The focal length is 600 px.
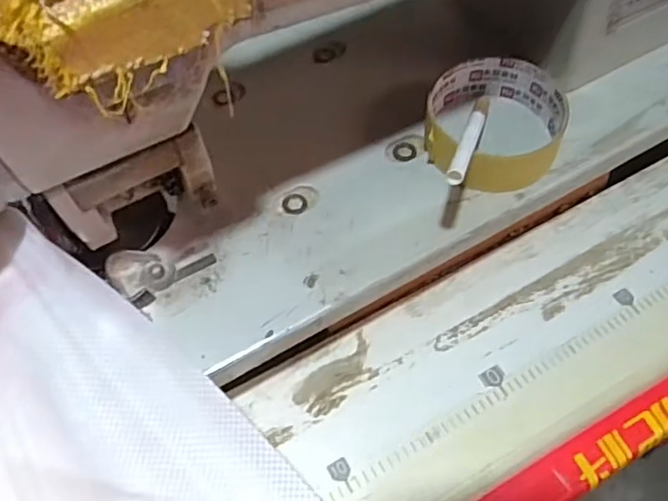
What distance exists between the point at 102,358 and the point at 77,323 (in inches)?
0.92

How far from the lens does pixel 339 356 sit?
0.354m

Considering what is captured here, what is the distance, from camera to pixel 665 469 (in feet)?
3.122

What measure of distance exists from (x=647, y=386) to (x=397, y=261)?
160 mm

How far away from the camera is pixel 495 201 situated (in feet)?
1.121

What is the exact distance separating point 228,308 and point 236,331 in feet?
0.046

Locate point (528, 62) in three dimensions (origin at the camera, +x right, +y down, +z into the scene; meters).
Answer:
(0.122, -0.119, 0.373)

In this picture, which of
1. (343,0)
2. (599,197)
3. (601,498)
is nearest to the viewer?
(343,0)

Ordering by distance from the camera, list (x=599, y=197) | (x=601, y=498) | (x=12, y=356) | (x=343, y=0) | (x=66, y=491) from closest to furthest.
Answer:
(x=343, y=0) → (x=66, y=491) → (x=12, y=356) → (x=599, y=197) → (x=601, y=498)

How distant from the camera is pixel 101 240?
0.310 meters

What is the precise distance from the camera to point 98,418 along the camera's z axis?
0.286m

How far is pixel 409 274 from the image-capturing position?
0.327m

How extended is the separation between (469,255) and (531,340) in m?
0.066

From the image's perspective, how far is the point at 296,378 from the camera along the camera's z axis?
348 mm

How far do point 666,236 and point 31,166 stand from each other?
0.366 m

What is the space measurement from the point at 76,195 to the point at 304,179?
0.130 m

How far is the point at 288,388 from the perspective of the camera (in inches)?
13.59

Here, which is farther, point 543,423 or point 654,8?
point 654,8

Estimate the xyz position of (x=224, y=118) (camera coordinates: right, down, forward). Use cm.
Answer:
(-6.9, -8.4, 38.9)

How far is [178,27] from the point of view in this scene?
8.10 inches

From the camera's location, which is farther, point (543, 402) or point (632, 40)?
point (632, 40)

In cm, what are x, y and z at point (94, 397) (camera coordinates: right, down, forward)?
(-11.1, 6.9, 29.1)

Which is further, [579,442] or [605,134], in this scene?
[605,134]
